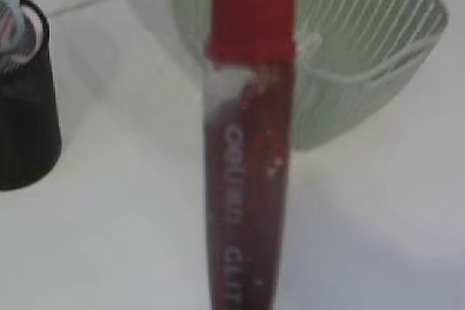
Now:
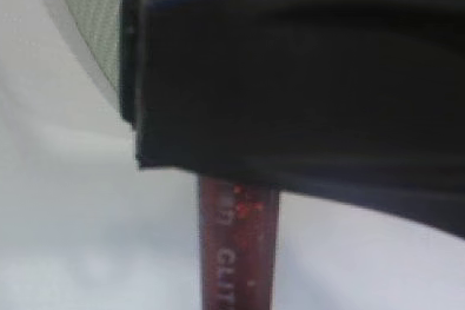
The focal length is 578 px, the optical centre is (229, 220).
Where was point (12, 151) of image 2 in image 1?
[177, 197]
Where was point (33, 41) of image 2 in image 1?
[170, 96]
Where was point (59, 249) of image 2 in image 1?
hidden
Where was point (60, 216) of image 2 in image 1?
hidden
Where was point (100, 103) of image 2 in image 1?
hidden
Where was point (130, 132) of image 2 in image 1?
hidden
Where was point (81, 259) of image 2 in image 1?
hidden
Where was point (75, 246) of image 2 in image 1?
hidden
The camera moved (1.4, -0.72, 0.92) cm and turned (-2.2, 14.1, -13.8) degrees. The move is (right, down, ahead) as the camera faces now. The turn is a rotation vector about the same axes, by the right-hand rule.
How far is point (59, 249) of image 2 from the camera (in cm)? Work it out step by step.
Same point in image 1: hidden, so can't triangulate
Estimated depth ≈ 37.9 cm
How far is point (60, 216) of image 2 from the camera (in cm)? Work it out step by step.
Same point in image 1: hidden, so can't triangulate
Estimated depth ≈ 39.0 cm
